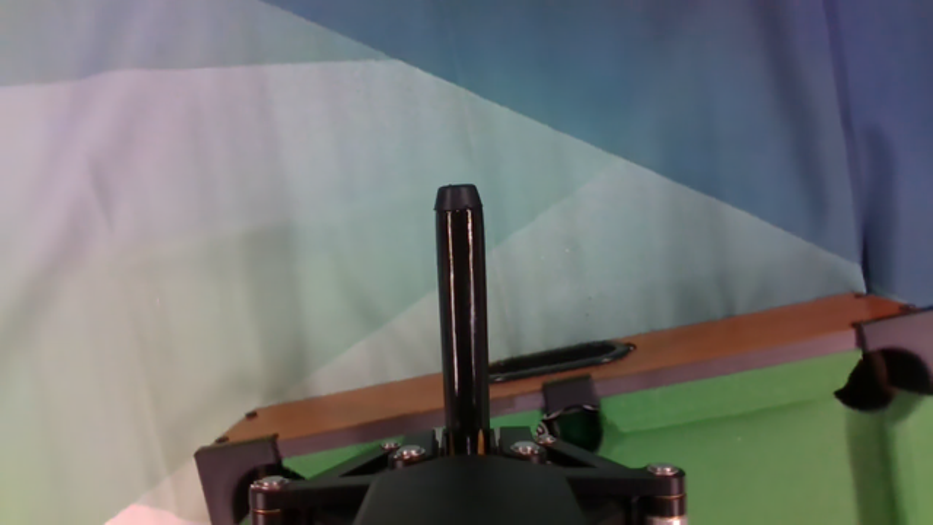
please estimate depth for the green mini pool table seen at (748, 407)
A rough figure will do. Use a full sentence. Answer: Relative to the camera, the green mini pool table seen at (748, 407) sits at a depth of 30cm.
